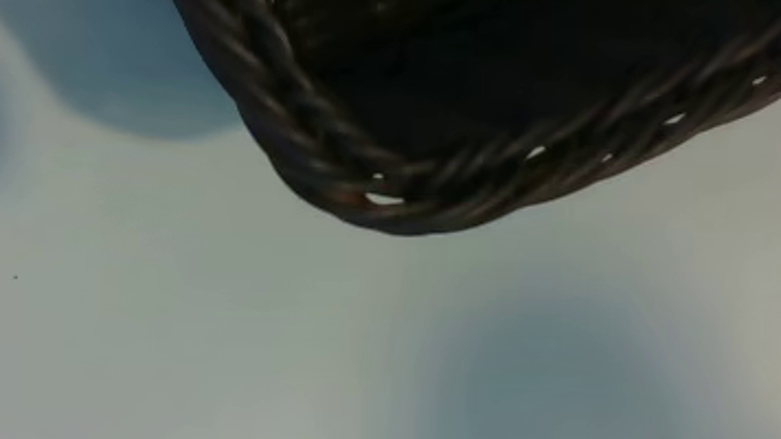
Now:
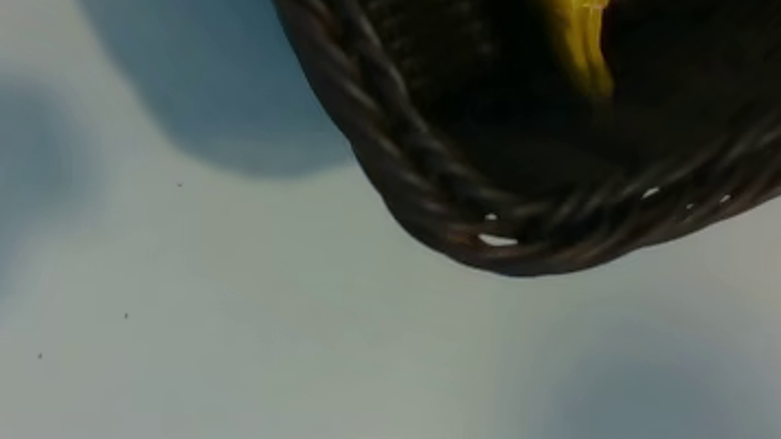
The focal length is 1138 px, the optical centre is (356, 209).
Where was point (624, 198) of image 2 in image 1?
[509, 157]
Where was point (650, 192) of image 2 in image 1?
[535, 151]
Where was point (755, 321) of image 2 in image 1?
[649, 278]
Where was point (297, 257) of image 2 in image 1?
[193, 220]
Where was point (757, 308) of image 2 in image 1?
[651, 265]
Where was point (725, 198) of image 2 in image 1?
[607, 157]
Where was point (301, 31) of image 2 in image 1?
out of view
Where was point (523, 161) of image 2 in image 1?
[413, 121]
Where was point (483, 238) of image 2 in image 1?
[370, 197]
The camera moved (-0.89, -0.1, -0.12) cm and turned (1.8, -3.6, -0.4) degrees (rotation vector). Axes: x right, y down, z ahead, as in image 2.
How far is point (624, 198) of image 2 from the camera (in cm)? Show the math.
In image 1: (509, 157)
Lens distortion: small
With the camera's turn undone = (509, 157) rotated by (-1.8, 3.6, 0.4) degrees = (583, 194)
Parallax in x = 583 − 624 = -41 px
Pixels from centre = 583 − 356 = 227 px
Depth = (focal length × move right − pixels from centre × move ahead) ÷ parallax = (1138 × (-0.89) − 227 × (-0.12)) ÷ (-41) = (-1012.82 − (-27.24)) ÷ (-41) = -985.58 ÷ (-41) = 24.0 cm
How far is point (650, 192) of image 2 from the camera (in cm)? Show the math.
In image 1: (535, 151)
Lens distortion: small
With the camera's turn undone = (535, 151) rotated by (-1.8, 3.6, 0.4) degrees = (609, 188)
Parallax in x = 609 − 650 = -41 px
Pixels from centre = 609 − 356 = 253 px
Depth = (focal length × move right − pixels from centre × move ahead) ÷ parallax = (1138 × (-0.89) − 253 × (-0.12)) ÷ (-41) = (-1012.82 − (-30.36)) ÷ (-41) = -982.46 ÷ (-41) = 24.0 cm
